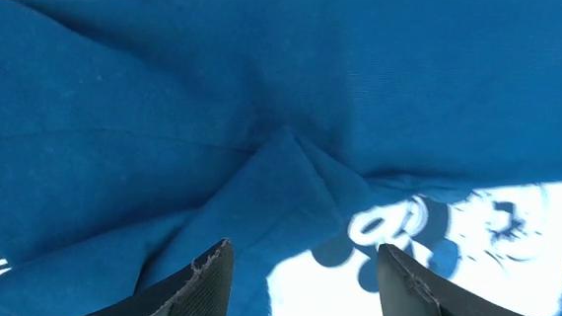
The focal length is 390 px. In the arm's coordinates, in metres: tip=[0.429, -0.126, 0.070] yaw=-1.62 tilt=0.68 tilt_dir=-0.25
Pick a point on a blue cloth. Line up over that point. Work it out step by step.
Blue cloth: pixel (174, 122)
Where the gripper would land: (295, 224)
Error right in the image ≈ -0.053 m
Error up in the image ≈ 0.048 m
Image right, in the arm's axes = (cos(yaw), sin(yaw)) = (cos(-1.62), sin(-1.62)) = (-0.049, -0.999)
Image up, in the arm's axes = (-sin(yaw), cos(yaw)) = (0.999, -0.049)
Move = error right × image right + error up × image up = -0.053 × (-0.049, -0.999) + 0.048 × (0.999, -0.049) = (0.051, 0.051) m
Goal = tip + move = (0.429, -0.126) + (0.051, 0.051) = (0.480, -0.075) m
Distance to move = √(0.051² + 0.051²) = 0.072 m
Lined up before moving (within 0.02 m)? 0.072 ≥ 0.02, so no
